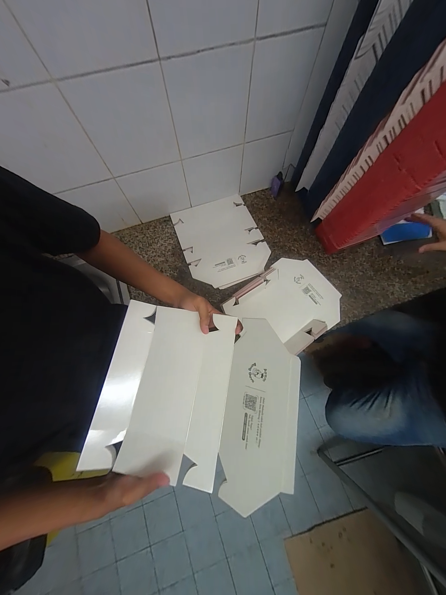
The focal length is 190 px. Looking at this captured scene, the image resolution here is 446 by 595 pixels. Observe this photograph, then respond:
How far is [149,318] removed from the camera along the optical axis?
0.393m

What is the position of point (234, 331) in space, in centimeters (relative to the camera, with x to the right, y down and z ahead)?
(2.3, 6.5, 36.1)

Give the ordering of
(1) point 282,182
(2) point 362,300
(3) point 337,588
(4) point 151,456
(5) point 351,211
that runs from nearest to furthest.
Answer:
(4) point 151,456 → (5) point 351,211 → (2) point 362,300 → (1) point 282,182 → (3) point 337,588

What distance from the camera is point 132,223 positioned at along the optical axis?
71.5cm

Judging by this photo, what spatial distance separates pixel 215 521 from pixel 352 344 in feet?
4.543

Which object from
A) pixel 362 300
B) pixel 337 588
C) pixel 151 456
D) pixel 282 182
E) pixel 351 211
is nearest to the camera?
pixel 151 456

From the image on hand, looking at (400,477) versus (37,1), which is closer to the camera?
(37,1)

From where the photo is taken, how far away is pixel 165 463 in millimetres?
311

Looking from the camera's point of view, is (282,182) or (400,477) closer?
(282,182)

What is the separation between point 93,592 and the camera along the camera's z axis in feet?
3.418

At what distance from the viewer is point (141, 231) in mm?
725

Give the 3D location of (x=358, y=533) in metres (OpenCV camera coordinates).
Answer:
(0.772, 1.346, 1.083)

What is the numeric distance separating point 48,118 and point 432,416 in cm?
135.2

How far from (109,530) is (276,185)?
2.042 metres

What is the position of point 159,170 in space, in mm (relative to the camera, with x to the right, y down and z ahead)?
(-189, -378, 566)

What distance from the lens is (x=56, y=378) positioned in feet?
1.094

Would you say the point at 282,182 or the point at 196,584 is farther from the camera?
the point at 196,584

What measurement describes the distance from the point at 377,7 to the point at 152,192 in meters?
0.588

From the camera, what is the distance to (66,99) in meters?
0.381

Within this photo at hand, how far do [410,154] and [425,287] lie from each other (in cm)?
51.0

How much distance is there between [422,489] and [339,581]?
0.669 m

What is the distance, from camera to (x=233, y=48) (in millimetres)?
400

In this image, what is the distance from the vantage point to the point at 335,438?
121.5 cm
